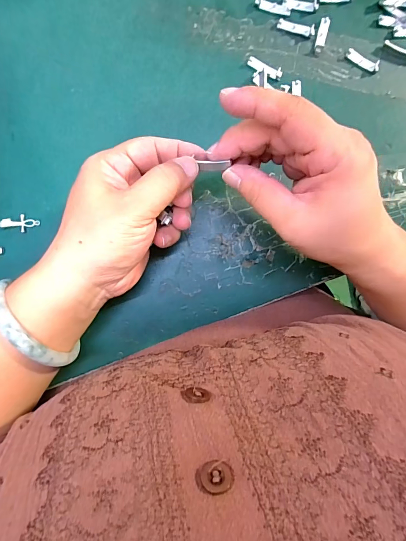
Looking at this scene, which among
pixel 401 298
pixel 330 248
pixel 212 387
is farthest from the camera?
pixel 401 298

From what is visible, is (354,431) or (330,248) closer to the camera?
(354,431)

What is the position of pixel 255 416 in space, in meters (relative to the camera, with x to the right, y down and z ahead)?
(0.024, 0.067, 0.153)

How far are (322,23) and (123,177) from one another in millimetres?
218

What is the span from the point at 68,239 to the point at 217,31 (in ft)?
0.702

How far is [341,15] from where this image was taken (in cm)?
27.5

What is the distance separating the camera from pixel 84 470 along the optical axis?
0.136m

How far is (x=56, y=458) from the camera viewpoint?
0.143 m

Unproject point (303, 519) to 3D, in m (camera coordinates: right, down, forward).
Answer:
(0.037, 0.091, 0.122)

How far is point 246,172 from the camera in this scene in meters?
0.201

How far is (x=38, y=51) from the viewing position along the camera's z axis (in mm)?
262

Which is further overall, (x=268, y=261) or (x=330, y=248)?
(x=268, y=261)

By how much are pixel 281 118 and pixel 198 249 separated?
0.124 meters

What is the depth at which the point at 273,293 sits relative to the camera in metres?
0.271

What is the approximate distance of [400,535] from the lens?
4.55 inches

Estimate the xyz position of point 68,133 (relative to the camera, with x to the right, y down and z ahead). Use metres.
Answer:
(-0.106, -0.108, 0.262)

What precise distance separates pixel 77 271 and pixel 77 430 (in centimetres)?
8.3

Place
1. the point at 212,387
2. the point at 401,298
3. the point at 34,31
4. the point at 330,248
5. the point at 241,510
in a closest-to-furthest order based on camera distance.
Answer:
the point at 241,510
the point at 212,387
the point at 330,248
the point at 401,298
the point at 34,31

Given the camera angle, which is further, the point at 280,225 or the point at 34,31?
the point at 34,31

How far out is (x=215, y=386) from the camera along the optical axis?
16.8cm

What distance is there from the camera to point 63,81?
26.4cm

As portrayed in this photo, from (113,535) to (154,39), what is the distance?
1.046 ft

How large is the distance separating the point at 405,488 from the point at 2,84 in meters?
0.353
